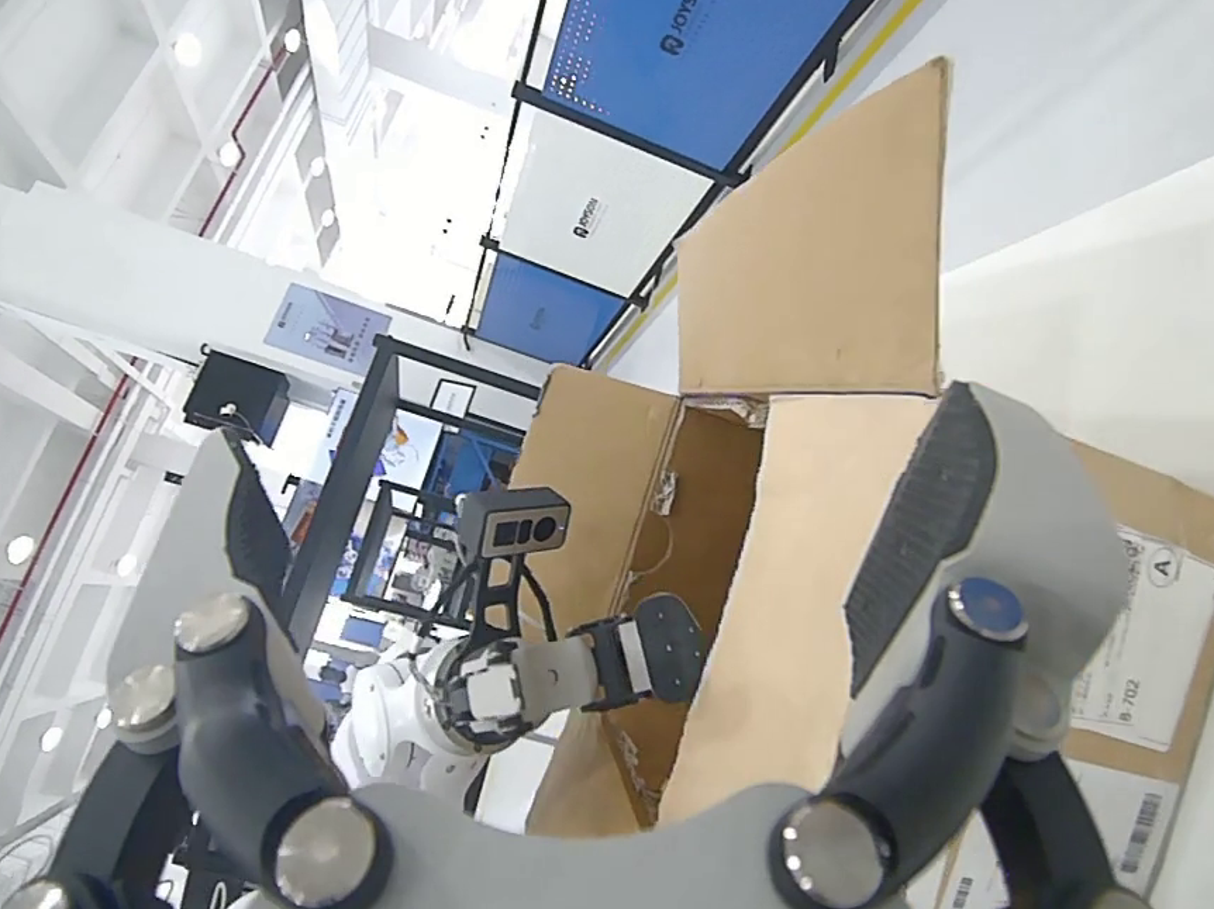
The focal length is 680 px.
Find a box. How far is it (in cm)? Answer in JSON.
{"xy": [810, 275], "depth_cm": 32.4}
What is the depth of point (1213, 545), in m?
0.25
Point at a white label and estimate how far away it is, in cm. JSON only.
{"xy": [1130, 693], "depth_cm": 24.7}
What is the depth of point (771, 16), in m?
2.36
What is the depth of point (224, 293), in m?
3.64
